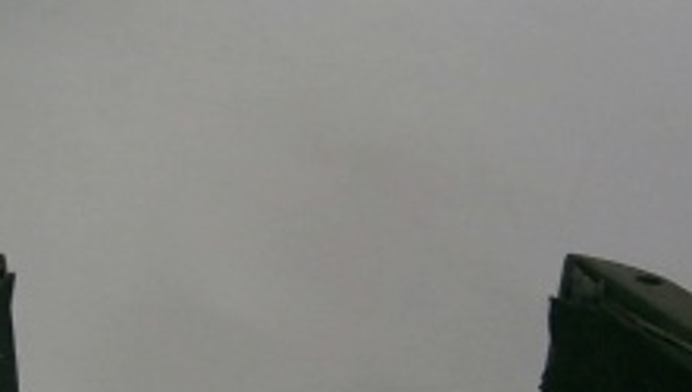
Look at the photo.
Between the spot at pixel <342, 152> and the spot at pixel <681, 10>, which is further from where the shot was taken?
the spot at pixel <681, 10>
Does the spot at pixel <555, 83> lie farther from the camera than the spot at pixel <236, 362>? Return a boolean.
true
is the spot at pixel <64, 371> further away than 41 cm from cam
Return a boolean.
false
Camera-to-spot at pixel <277, 371> range? (Unit: cm)
17.4 cm
Taking depth into account, what's the distance between the spot at pixel <236, 362> and the spot at pixel <342, 152>? (Unit: cm)
7.8 cm
What's the z-distance of the spot at pixel <277, 274> from the camera? (Unit: cm)
19.2 cm
How far is the spot at pixel <64, 371> from the spot at pixel <277, 274>? (Unit: cm)
6.5 cm
Can you measure the spot at pixel <681, 10> to the spot at pixel <555, 83>? (Unit: cm)
5.6 cm
